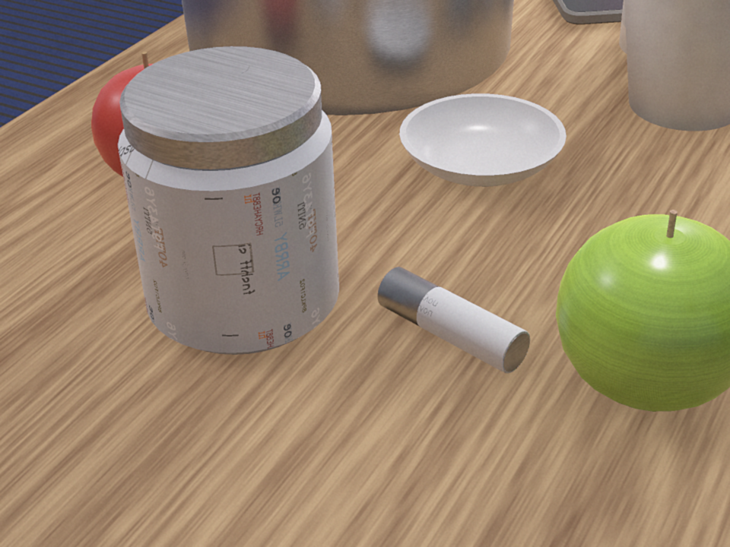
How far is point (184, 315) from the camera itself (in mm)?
450

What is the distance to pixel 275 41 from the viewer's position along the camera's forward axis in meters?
0.604

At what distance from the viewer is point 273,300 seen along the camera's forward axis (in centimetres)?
44.5

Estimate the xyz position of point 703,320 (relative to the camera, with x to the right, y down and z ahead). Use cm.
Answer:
(11.4, 1.6, 38.8)

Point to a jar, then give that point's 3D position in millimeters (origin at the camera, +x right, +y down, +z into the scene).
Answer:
[231, 197], at (-48, -27, 413)

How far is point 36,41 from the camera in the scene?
225.0 centimetres

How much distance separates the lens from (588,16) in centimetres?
70.5

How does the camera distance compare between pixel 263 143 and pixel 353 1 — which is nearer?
pixel 263 143

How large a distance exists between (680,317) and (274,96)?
16.5 centimetres

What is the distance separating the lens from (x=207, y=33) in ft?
2.081

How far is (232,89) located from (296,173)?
4.2cm

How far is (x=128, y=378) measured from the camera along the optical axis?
0.453 meters

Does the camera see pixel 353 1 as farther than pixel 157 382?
Yes

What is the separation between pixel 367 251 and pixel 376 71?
132mm

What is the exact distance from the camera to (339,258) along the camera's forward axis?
1.691 feet

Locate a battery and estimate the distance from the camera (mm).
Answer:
(454, 319), 453 mm

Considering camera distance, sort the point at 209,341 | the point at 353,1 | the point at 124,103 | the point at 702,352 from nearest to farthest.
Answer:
1. the point at 702,352
2. the point at 124,103
3. the point at 209,341
4. the point at 353,1

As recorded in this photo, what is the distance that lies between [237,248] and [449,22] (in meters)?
0.239

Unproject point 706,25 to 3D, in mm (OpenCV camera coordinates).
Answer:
(164, -119, 556)
